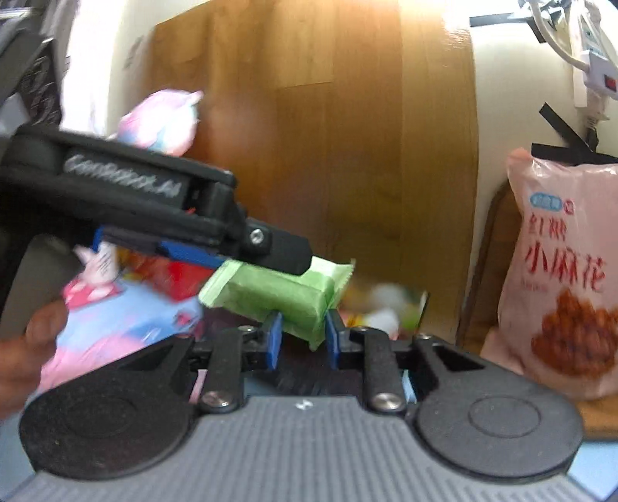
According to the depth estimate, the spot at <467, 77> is 23.8 centimeters from the camera.
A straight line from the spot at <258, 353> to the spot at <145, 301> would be 38.0 centimeters long.
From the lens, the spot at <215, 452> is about 4.0 centimeters away.
